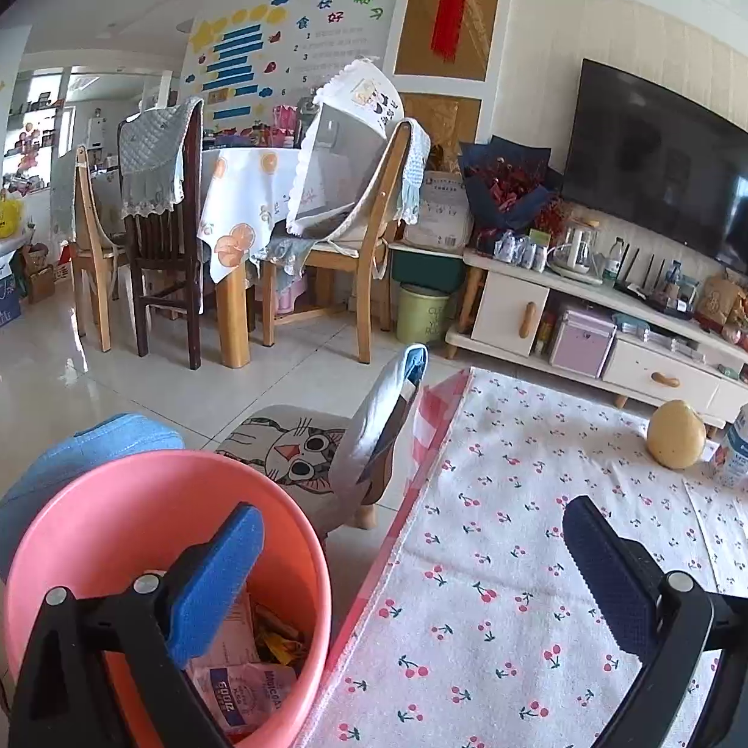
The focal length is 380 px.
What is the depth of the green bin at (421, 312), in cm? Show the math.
Real size: about 20.5 cm
Edge pixels: (397, 312), (444, 321)
Size in pixels = sqrt((444 - 397)^2 + (321 - 312)^2) = 48 px
Depth = focal length * real size / size in pixels = 380 * 20.5 / 48 = 162.3 cm
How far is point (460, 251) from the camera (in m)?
1.38
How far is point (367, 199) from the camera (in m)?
1.09
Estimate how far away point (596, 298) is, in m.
1.23
